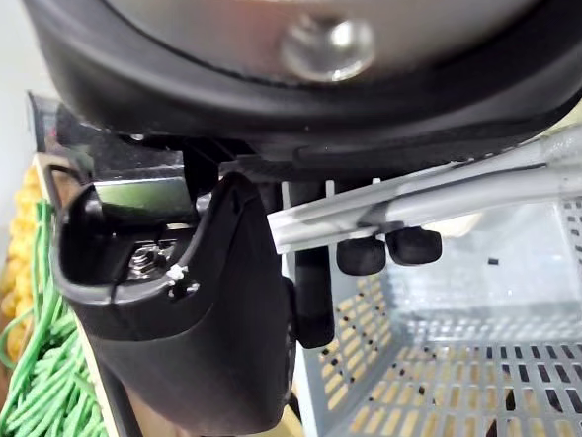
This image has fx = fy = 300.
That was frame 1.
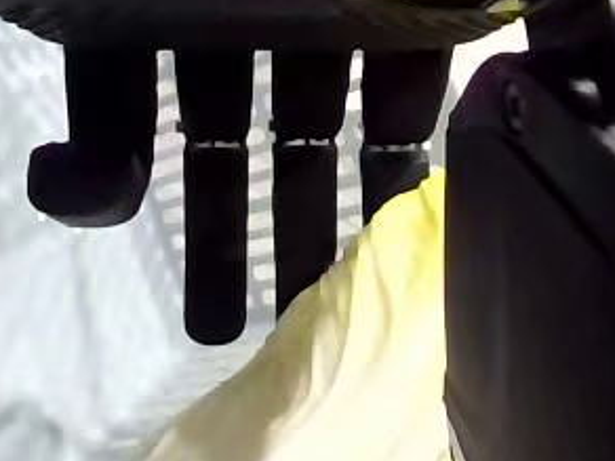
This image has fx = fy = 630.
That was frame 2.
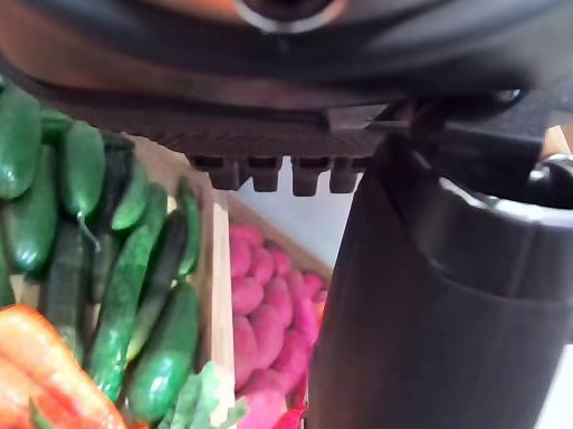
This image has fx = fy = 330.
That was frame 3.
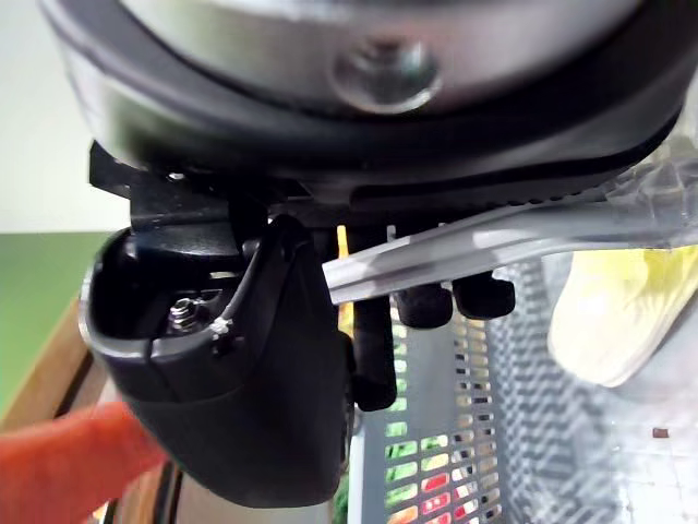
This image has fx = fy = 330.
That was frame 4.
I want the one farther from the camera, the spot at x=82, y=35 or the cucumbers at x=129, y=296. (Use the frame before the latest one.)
The farther one is the cucumbers at x=129, y=296.
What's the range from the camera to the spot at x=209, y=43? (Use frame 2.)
Estimated at 8.6 centimetres.
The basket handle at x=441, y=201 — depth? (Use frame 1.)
It's about 8.8 centimetres away.
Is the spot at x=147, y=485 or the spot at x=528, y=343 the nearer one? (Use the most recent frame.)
That would be the spot at x=528, y=343.
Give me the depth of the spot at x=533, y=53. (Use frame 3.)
4.6 centimetres or so.
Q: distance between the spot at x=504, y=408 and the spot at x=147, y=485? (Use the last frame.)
I get 59.4 centimetres.
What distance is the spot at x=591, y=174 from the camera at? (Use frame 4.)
Close to 6.3 centimetres.
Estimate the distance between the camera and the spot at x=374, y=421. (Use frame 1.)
Approximately 24.9 centimetres.
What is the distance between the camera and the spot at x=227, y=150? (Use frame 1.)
It's about 6.6 centimetres away.
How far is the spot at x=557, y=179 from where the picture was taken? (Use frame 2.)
Close to 7.1 centimetres.
